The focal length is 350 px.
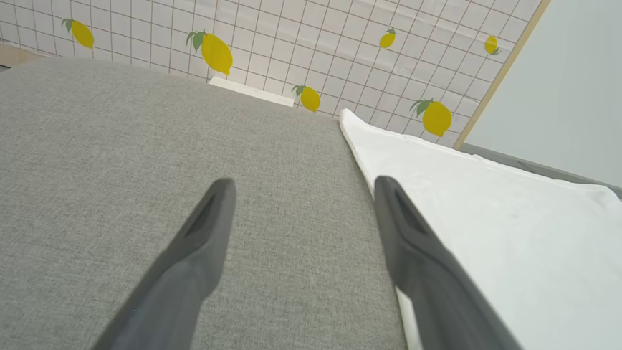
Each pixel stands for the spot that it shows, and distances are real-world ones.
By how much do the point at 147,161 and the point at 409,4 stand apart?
2.363ft

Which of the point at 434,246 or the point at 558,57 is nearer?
the point at 434,246

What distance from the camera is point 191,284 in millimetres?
79

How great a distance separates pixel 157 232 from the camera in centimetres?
20.8

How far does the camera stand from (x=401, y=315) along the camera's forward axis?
21.1 centimetres

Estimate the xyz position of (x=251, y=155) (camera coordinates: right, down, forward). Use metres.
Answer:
(-0.051, -0.017, 0.295)

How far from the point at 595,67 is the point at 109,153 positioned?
1.244 metres

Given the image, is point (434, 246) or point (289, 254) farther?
point (289, 254)

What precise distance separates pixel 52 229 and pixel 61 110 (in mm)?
142

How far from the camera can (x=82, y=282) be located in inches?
6.80

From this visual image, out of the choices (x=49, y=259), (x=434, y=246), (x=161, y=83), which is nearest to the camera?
(x=434, y=246)

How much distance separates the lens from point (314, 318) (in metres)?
0.195

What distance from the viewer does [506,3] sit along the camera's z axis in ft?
2.510

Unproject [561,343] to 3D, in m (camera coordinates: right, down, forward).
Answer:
(0.161, 0.109, 0.230)

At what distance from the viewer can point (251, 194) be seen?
256 mm

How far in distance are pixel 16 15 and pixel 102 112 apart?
2.758 feet

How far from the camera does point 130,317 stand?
2.55 inches

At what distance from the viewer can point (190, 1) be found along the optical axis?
30.64 inches

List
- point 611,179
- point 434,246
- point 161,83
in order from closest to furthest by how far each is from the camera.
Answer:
point 434,246, point 161,83, point 611,179

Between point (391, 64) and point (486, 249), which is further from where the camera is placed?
point (391, 64)

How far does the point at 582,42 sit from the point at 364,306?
3.667 feet

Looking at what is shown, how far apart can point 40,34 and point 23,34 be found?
0.052m

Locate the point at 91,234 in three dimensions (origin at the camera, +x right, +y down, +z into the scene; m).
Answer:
(-0.127, 0.034, 0.195)
